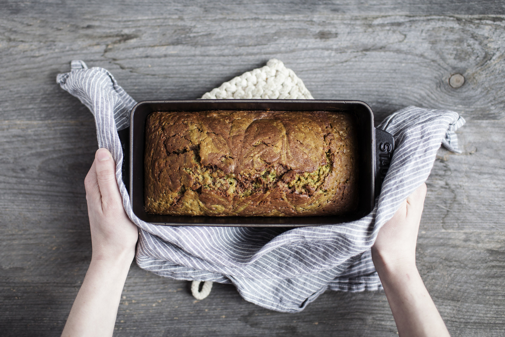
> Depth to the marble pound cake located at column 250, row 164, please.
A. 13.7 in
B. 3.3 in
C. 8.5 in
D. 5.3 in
A. 13.7 in
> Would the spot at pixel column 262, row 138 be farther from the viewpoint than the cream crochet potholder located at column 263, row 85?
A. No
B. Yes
A. No
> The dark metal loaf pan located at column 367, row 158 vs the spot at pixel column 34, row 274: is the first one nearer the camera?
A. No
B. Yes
B. Yes
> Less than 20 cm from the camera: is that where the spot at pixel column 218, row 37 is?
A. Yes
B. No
B. No
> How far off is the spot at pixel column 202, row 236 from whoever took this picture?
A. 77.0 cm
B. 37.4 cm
B. 37.4 cm
